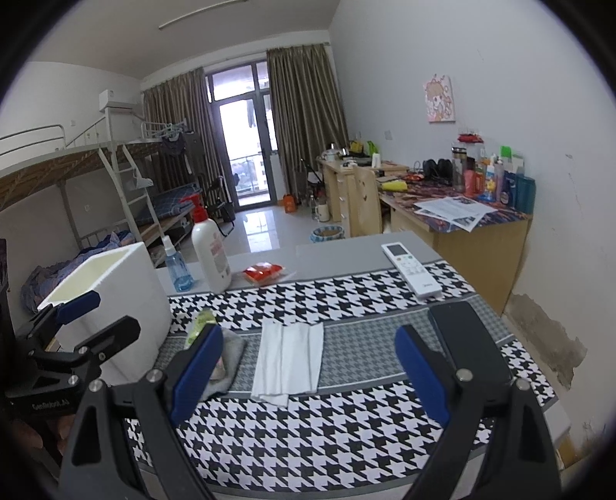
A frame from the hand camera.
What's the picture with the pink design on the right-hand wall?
a cartoon character poster

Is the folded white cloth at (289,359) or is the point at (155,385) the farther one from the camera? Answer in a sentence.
The folded white cloth at (289,359) sits farther back.

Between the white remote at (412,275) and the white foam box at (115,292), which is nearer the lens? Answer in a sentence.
It looks like the white foam box is nearer.

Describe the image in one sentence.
Robot grippers reach over a table with a houndstooth cloth and assorted household items, in a dorm-like room with a bunk bed, a desk and a balcony door.

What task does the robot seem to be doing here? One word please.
Tidying

